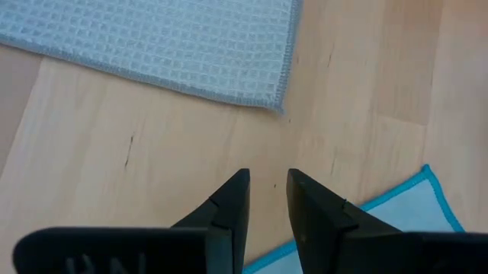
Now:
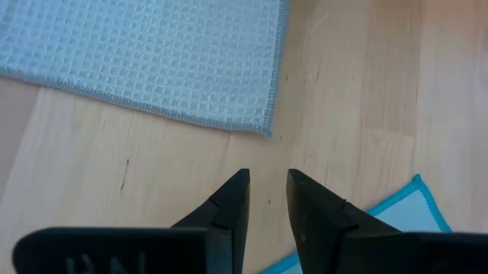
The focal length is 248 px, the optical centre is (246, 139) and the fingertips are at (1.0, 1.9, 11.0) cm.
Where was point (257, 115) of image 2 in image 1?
[269, 91]
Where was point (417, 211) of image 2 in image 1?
[424, 201]
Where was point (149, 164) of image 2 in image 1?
[154, 140]
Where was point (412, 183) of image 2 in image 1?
[421, 173]
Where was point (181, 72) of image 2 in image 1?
[191, 44]
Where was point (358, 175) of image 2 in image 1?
[367, 161]
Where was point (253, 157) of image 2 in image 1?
[262, 135]
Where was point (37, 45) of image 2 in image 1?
[41, 13]
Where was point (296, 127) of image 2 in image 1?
[307, 106]
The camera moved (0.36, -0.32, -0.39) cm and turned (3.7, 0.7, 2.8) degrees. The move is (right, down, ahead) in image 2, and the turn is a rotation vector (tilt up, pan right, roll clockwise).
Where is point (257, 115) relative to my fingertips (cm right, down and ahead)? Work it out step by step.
Match in image 1: (269, 91)
Lens distortion: small
With the camera's turn undone = (269, 91) rotated by (-3.7, -0.7, -2.8) degrees = (264, 106)
Shift in y = 106 - 115 = -9 px, too small to triangulate
Depth by eye ~ 18.1 cm
Right of the camera = (x - centre x) * depth / focal length = (257 - 246) * 18.1 / 248 = 0.8 cm
Down from the camera = (y - centre y) * depth / focal length = (115 - 139) * 18.1 / 248 = -1.8 cm
From the fingertips = (right, down, depth) - fingertips = (0.8, -1.8, 18.1) - (1.0, 1.9, 11.0) = (-0.2, -3.7, 7.1) cm
Between the fingers? no
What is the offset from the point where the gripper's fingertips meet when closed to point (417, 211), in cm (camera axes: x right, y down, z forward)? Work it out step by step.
Match in image 1: (424, 201)
Lens distortion: small
With the camera's turn undone = (424, 201) rotated by (-3.7, -0.7, -2.8) degrees = (426, 209)
Shift in x = 426 - 417 = 9 px, too small to triangulate
Depth by eye ~ 17.9 cm
Right of the camera ~ 12.5 cm
Down from the camera ~ 5.3 cm
From the fingertips = (right, down, depth) - fingertips = (12.5, 5.3, 17.9) - (1.0, 1.9, 11.0) = (11.5, 3.4, 6.9) cm
Between the fingers? no
